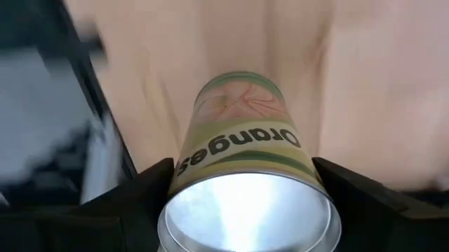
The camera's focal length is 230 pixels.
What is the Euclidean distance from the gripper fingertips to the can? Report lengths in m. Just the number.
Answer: 0.017
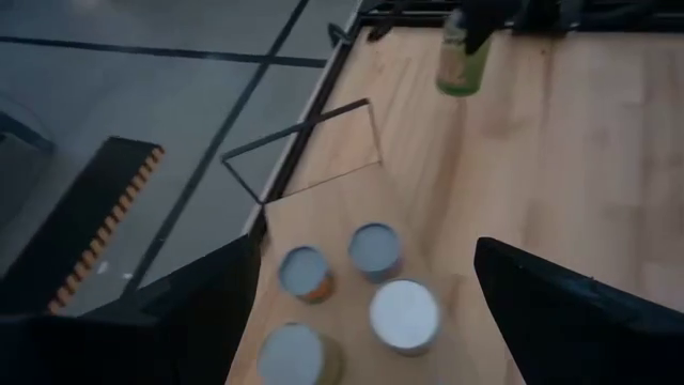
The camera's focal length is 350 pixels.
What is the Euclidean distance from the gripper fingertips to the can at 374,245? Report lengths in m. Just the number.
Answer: 0.320
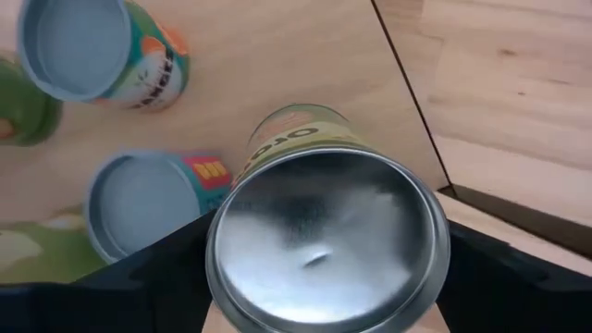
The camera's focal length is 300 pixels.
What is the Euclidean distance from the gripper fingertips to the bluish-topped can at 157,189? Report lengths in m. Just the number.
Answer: 0.093
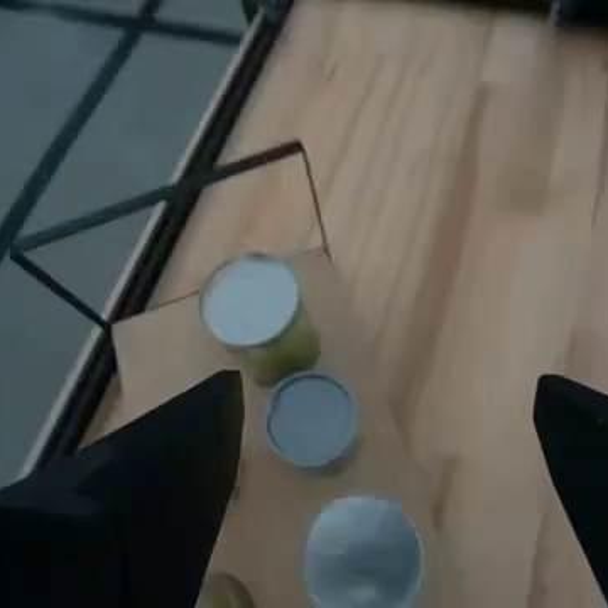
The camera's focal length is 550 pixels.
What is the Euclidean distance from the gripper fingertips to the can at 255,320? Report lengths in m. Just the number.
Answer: 0.241
